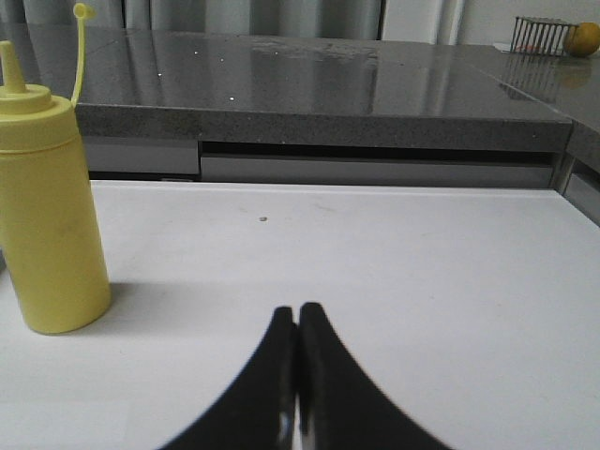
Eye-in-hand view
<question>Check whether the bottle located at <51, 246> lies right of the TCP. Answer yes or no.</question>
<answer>No</answer>
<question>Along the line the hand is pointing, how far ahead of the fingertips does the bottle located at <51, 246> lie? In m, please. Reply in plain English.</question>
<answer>For the fingertips to be even with the bottle located at <51, 246>, the arm must advance 0.184 m.</answer>
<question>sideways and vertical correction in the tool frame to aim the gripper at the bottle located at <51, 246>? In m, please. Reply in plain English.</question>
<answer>Aligning the claw with the bottle located at <51, 246> in the end effector's frame takes 0.168 m to the left and 0.058 m down.</answer>
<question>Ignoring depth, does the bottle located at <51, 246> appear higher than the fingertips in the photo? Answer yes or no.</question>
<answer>Yes.</answer>
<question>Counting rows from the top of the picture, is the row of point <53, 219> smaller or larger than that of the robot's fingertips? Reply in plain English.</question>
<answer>The row number is smaller for point <53, 219>.</answer>
